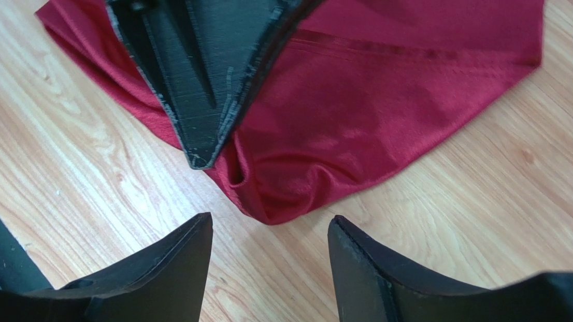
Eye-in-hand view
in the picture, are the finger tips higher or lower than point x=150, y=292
higher

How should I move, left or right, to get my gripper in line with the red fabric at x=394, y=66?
right

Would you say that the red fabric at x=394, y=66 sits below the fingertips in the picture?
no

